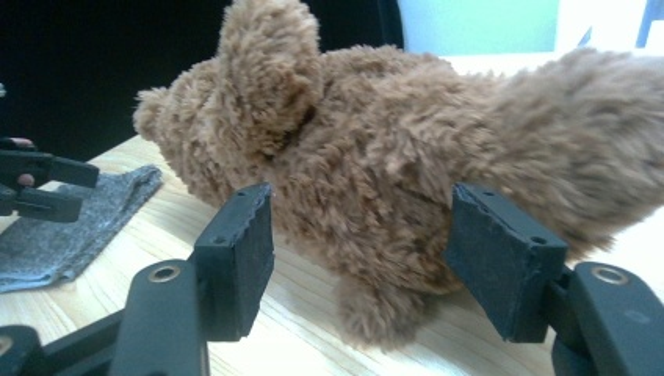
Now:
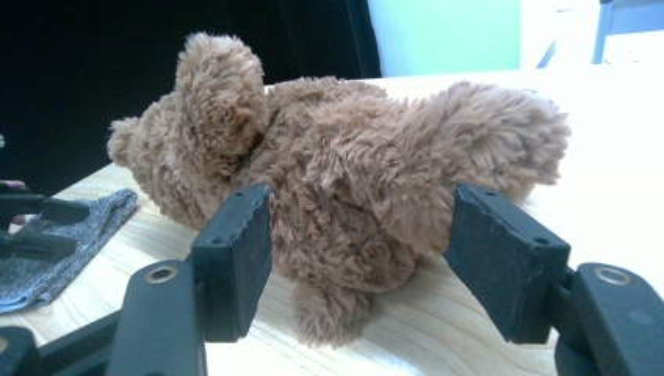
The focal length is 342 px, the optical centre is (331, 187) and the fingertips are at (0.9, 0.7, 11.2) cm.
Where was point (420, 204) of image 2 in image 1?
[530, 200]
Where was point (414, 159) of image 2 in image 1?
[523, 143]
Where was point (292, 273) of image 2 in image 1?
[340, 267]
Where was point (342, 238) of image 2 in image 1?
[405, 232]
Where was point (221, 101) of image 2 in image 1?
[276, 65]
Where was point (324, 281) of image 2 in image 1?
[377, 278]
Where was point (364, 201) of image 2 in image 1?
[435, 191]
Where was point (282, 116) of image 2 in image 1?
[337, 89]
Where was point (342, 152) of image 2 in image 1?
[415, 132]
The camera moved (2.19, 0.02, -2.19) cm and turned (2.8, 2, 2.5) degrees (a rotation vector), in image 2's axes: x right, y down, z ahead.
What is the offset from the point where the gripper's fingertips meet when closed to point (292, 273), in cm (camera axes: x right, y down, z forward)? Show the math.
Same point in image 1: (340, 267)
Lens distortion: small
Corrected for the turn = (340, 267) rotated by (-2.8, -2, -2.5) degrees = (332, 285)
Disparity in x = 332 - 292 = 40 px
Pixels from centre = 332 - 331 = 1 px
Depth = (focal length * move right - pixels from centre * move ahead) / disparity = (342 * 2.19 - 1 * (-2.19)) / 40 = (748.98 - (-2.19)) / 40 = 751.17 / 40 = 18.8 cm
Right of the camera = (x - centre x) * depth / focal length = (292 - 331) * 18.8 / 342 = -2.1 cm
Down from the camera = (y - centre y) * depth / focal length = (273 - 187) * 18.8 / 342 = 4.7 cm
From the fingertips = (right, down, depth) - fingertips = (-2.1, 4.7, 18.8) - (0.9, 0.7, 11.2) = (-3.0, 4.0, 7.6) cm
If I closed now, would that point be between the fingertips? no
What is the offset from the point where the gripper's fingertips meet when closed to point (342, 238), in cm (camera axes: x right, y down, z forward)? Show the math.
Same point in image 1: (405, 232)
Lens distortion: small
Corrected for the turn = (405, 232) rotated by (-2.8, -2, -2.5) degrees = (395, 246)
Disparity in x = 395 - 342 = 53 px
Pixels from centre = 395 - 331 = 64 px
Depth = (focal length * move right - pixels from centre * move ahead) / disparity = (342 * 2.19 - 64 * (-2.19)) / 53 = (748.98 - (-140.16)) / 53 = 889.14 / 53 = 16.8 cm
Right of the camera = (x - centre x) * depth / focal length = (342 - 331) * 16.8 / 342 = 0.5 cm
Down from the camera = (y - centre y) * depth / focal length = (238 - 187) * 16.8 / 342 = 2.5 cm
From the fingertips = (right, down, depth) - fingertips = (0.5, 2.5, 16.8) - (0.9, 0.7, 11.2) = (-0.4, 1.8, 5.6) cm
If I closed now, would that point be between the fingertips? no
